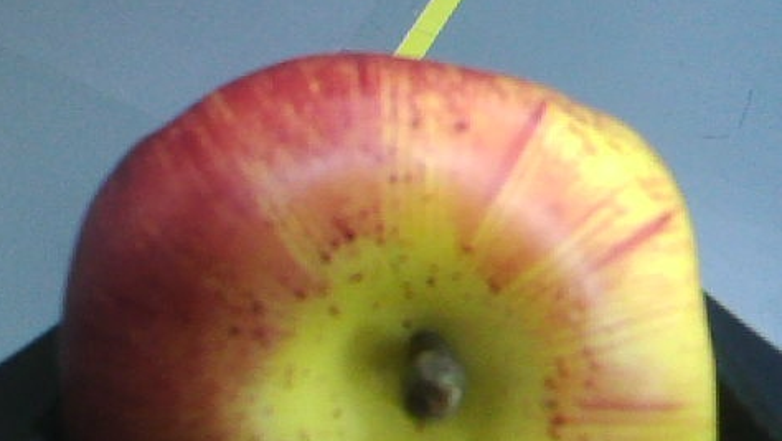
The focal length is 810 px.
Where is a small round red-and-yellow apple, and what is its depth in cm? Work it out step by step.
Position in the image: (381, 289)
Edge pixels: (68, 289), (700, 289)
Apparent size = 700 − 68 = 632 px
Actual size ≈ 7.0 cm
Distance = focal length × actual size ÷ apparent size = 810 × 7.0 ÷ 632 = 9.0 cm
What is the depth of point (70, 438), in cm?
8.6
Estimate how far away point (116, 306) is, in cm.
8.4
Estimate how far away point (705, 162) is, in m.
1.376
